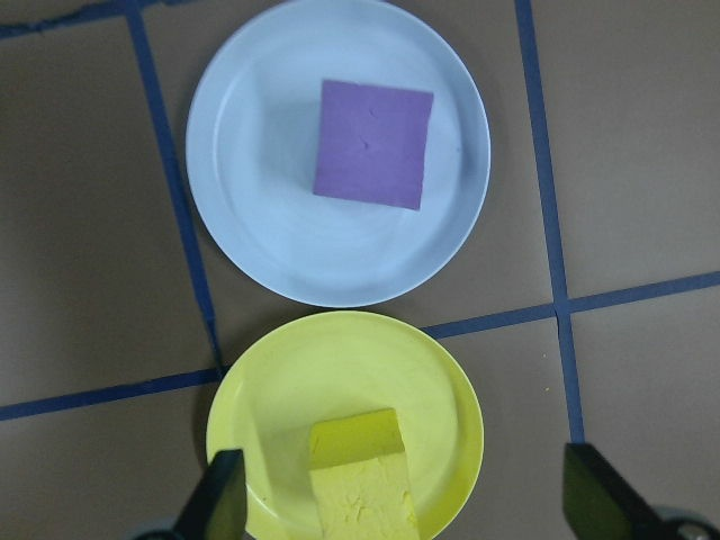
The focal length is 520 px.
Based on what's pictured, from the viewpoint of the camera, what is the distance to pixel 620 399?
0.392 metres

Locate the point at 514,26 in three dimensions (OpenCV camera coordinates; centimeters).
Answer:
(10.0, -16.2, 34.6)

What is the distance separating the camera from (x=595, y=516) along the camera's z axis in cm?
12.5

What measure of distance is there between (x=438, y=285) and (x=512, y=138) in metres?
0.113

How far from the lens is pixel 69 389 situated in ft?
1.217

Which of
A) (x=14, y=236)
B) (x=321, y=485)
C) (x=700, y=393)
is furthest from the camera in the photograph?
(x=700, y=393)

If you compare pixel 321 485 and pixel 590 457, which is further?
pixel 321 485

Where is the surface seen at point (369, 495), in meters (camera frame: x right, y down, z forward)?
(0.003, 0.140, 0.321)

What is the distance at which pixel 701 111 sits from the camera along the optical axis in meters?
0.361

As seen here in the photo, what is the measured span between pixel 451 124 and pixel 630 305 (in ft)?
0.613

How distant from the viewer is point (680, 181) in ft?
1.209

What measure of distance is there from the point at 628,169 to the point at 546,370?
6.12 inches

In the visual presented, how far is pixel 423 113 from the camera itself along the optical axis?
29.9 cm

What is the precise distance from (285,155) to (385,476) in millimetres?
216

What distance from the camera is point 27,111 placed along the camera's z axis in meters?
0.340

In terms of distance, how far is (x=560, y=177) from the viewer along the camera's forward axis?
0.364 m

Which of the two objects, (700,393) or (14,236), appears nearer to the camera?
(14,236)

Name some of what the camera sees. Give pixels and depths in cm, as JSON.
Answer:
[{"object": "purple block", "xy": [371, 142], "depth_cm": 29.8}, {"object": "pale blue plate", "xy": [249, 203], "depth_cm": 35.1}]
